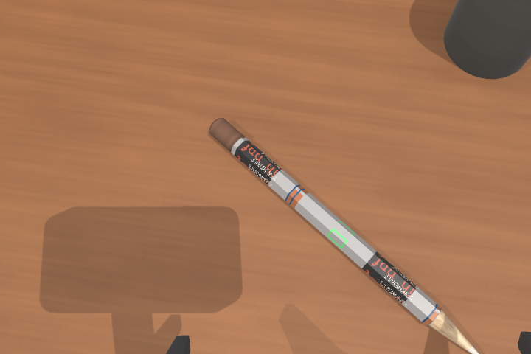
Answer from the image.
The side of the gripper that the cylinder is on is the right.
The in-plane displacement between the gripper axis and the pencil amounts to 0 mm to the left and 4 mm up.
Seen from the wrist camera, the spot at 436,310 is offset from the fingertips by 36 mm to the right.
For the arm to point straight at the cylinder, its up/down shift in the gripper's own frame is 78 mm up.
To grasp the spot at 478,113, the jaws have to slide right.
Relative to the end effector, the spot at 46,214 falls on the left.
